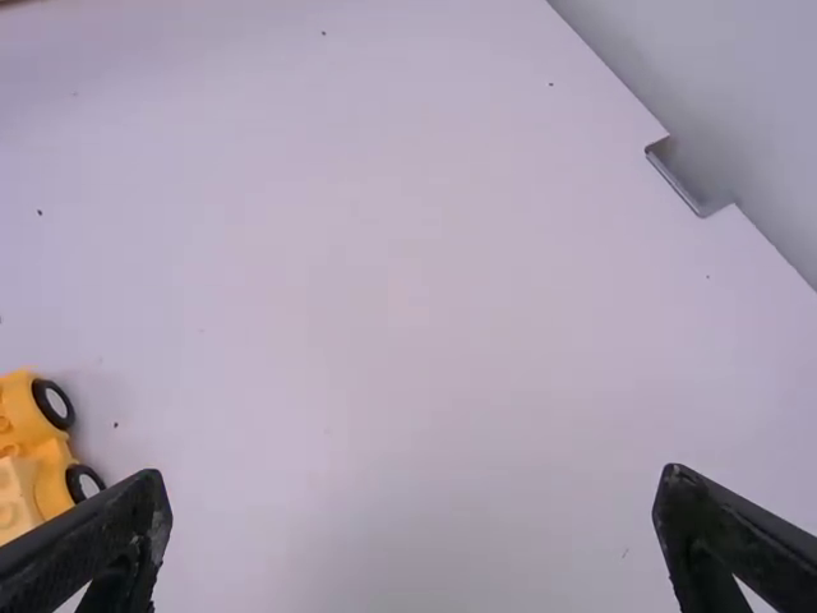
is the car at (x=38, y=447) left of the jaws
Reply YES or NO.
YES

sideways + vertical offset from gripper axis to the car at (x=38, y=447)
left 17.3 cm, down 8.3 cm

